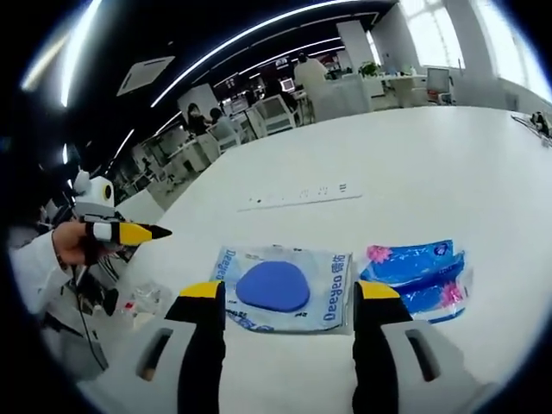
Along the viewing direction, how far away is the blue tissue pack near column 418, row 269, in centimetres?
I'd say 16.1 cm.
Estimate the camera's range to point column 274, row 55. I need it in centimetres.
Somewhere near 387.4 cm.
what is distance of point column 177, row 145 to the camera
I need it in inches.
185.8 in.
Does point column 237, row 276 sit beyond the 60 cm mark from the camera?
nope
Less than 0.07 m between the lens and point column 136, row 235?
nope
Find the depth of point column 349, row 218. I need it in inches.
11.4 in from the camera.
